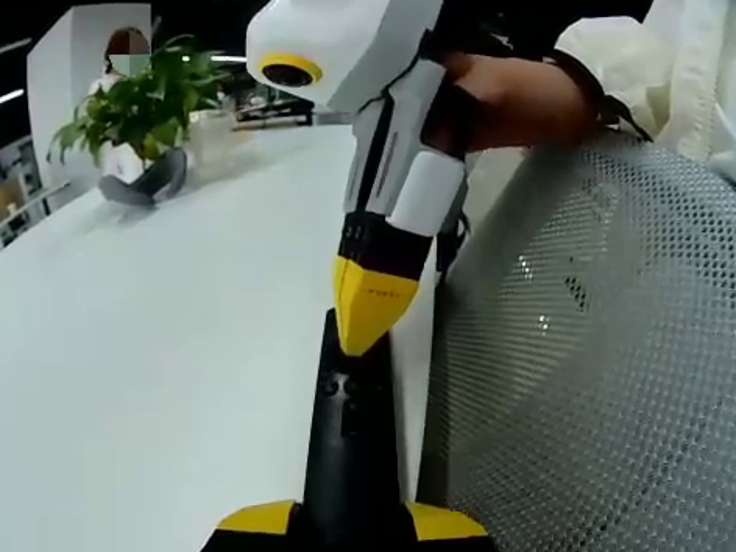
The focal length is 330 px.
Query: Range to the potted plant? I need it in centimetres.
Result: about 42.8 centimetres
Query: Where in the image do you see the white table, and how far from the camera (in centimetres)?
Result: <105, 390>, 15.5 centimetres
